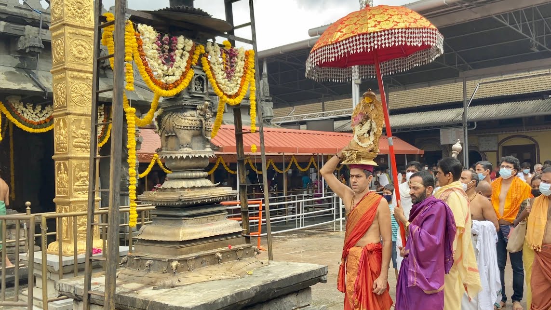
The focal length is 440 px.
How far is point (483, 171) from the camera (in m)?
6.246
